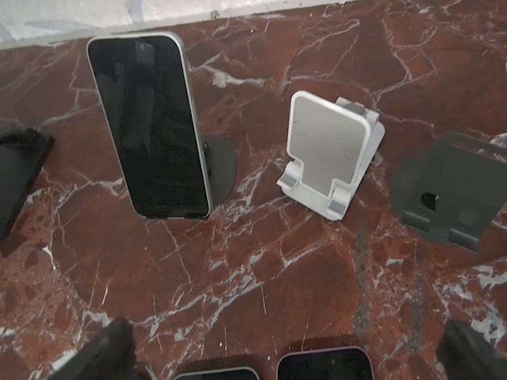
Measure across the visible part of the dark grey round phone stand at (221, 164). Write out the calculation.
True span ≈ 6.8 cm
Edges: (217, 135), (226, 199)
Span in pixels = √((226 - 217)² + (199 - 135)²) = 65 px
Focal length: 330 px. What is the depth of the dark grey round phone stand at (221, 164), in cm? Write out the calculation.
Distance = focal length · true span / span in pixels = 330 · 6.8 / 65 = 34.5 cm
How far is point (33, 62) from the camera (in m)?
0.448
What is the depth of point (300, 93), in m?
0.251
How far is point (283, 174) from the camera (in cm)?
31.4
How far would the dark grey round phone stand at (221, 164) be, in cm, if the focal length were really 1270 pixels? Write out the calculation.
Distance = focal length · true span / span in pixels = 1270 · 6.8 / 65 = 132.9 cm
